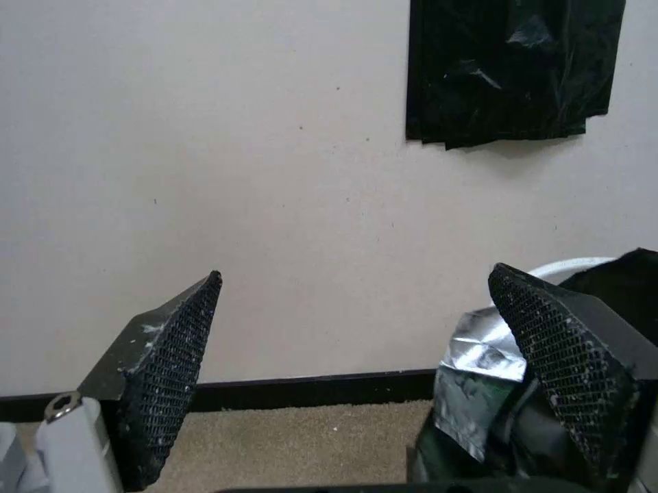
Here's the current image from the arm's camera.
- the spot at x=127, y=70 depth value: 51.6 centimetres.
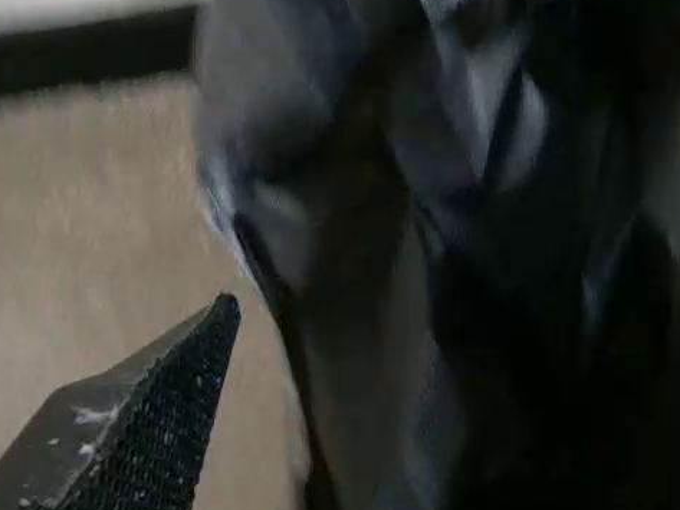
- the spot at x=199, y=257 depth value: 47.9 centimetres.
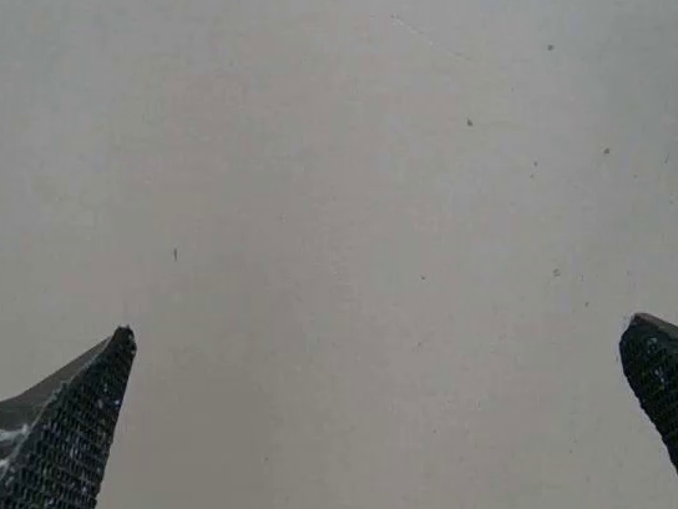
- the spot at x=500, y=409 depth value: 53.9 centimetres.
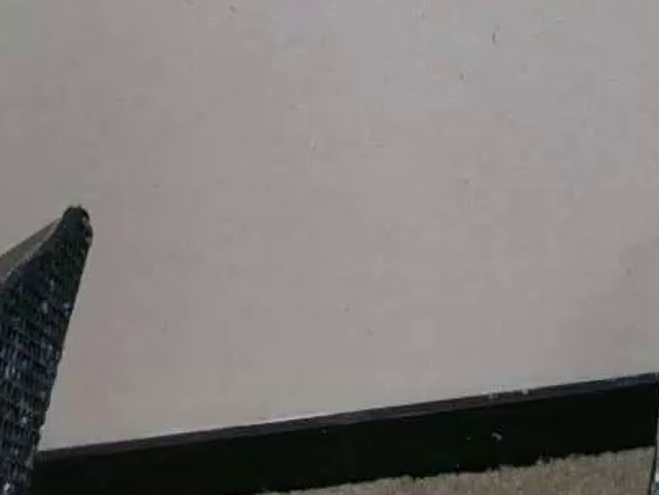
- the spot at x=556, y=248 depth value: 64.2 centimetres.
